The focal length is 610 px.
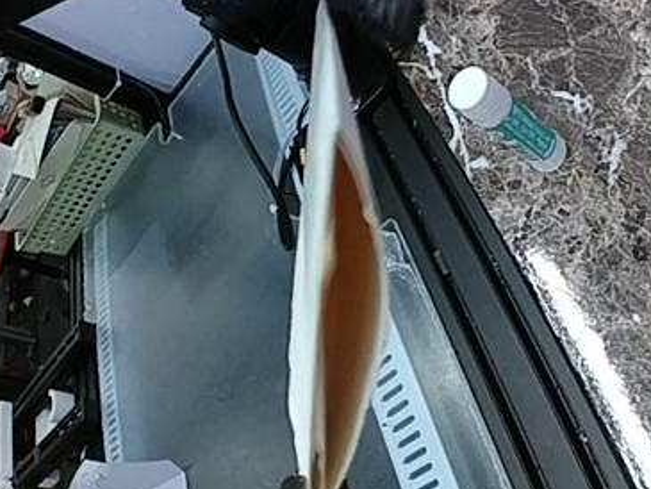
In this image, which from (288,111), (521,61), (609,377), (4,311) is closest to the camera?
(609,377)

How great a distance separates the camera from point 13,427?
2.679 feet

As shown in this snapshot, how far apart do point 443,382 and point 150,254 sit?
1.393ft

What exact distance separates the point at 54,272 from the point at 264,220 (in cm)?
298.5

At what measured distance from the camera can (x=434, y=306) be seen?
37.1cm

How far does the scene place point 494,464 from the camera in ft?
1.01

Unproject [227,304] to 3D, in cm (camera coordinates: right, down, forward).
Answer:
(-8.6, 5.3, 53.5)

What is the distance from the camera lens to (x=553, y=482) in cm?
28.3

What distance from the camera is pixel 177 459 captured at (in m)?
0.53

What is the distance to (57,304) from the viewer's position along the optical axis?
3070 millimetres

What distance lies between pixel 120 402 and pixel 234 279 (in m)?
0.23

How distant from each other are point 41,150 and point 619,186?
666 millimetres

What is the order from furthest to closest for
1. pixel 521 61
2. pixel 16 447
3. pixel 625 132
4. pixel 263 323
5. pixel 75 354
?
pixel 16 447, pixel 75 354, pixel 263 323, pixel 521 61, pixel 625 132

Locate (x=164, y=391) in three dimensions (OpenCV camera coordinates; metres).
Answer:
(-0.154, 0.144, 0.570)

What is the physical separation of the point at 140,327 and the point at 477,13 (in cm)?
46.5

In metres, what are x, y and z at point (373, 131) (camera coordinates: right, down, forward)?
(0.037, -0.086, 0.461)

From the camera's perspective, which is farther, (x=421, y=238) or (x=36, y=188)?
(x=36, y=188)

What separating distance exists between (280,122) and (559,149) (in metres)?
0.29

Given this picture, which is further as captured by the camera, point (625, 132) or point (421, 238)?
point (421, 238)

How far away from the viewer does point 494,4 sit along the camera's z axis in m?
0.40

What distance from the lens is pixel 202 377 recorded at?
1.737 ft

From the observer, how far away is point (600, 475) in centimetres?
26.7

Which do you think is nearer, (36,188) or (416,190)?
(416,190)
